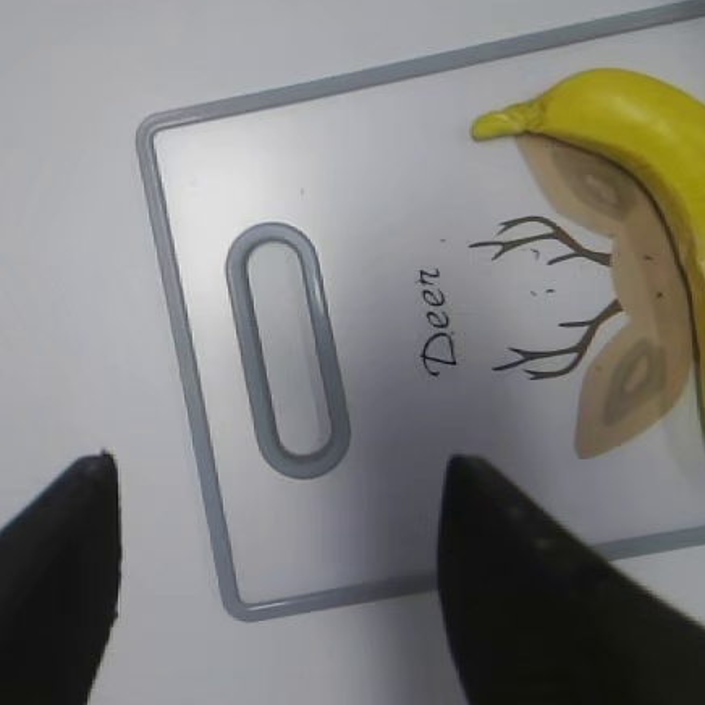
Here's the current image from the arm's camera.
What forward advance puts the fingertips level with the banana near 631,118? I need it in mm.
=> approx. 208 mm
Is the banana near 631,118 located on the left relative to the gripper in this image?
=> no
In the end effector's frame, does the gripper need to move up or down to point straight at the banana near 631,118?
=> up
